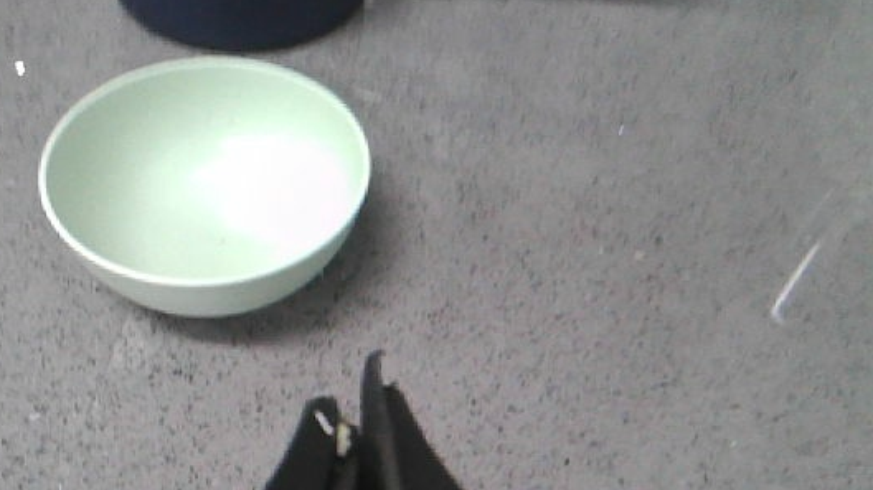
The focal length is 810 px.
<question>How wide is the round pale mint-green bowl near x=207, y=182 from the gripper's point of view? Reply in plain English.</question>
<answer>About 5.1 in.</answer>
<question>How far into the scene is the round pale mint-green bowl near x=207, y=182, counting from the camera? Reply in plain English.</question>
<answer>It's about 15.6 in away.</answer>
